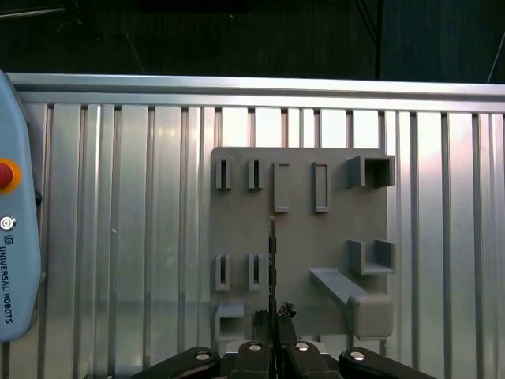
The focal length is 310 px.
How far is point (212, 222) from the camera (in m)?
0.359
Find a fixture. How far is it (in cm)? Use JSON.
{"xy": [316, 237], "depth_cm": 36.2}
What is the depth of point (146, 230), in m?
0.361
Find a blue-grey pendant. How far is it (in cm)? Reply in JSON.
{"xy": [16, 237], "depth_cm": 32.1}
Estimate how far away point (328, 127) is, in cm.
37.4
